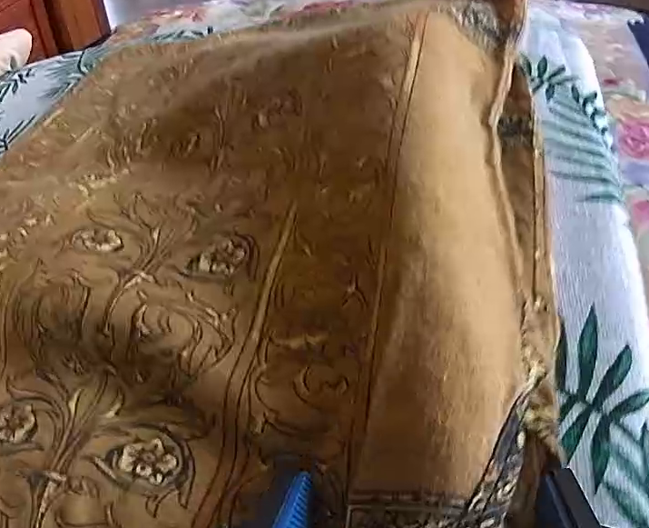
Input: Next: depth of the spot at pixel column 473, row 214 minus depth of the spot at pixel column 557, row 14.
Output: Roughly -41.6 in.
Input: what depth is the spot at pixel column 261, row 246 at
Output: Its depth is about 6.2 in.
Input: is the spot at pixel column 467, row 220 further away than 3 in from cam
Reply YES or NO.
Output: YES.
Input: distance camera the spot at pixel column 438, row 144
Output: Depth: 5.9 in.
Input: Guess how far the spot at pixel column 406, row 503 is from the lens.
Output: 3.8 in, roughly.
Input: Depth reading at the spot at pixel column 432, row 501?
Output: Roughly 3.8 in.
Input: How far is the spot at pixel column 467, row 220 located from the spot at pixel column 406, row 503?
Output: Approximately 2.7 in.
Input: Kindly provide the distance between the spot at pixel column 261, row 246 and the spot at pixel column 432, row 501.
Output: About 3.3 in.
